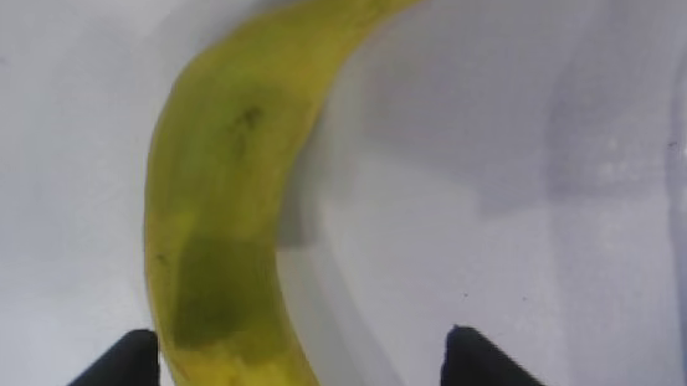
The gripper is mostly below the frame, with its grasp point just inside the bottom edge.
1. does the banana fall within 5 inches of gripper tips
Answer yes or no.
yes
